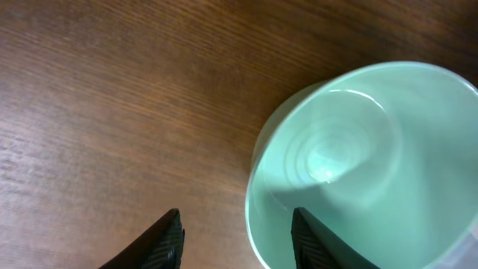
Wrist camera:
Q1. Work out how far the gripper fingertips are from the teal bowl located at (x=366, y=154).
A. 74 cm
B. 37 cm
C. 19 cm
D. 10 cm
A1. D

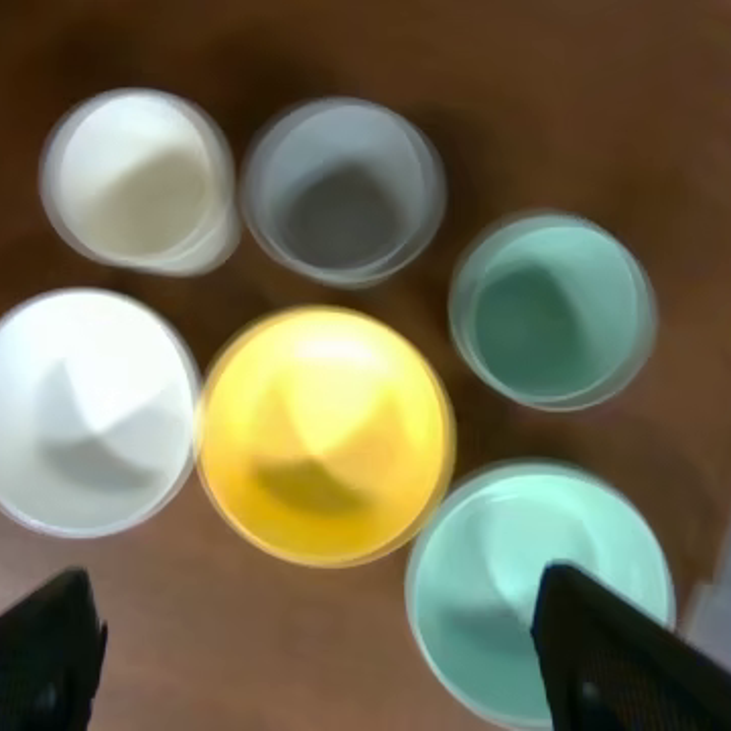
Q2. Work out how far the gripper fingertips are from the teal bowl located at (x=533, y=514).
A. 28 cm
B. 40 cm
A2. A

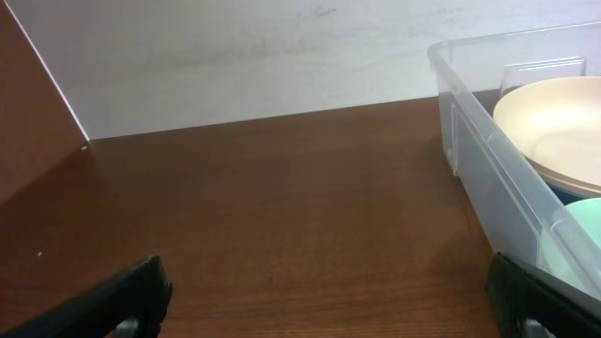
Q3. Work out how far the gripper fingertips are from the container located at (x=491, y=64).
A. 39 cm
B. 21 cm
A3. A

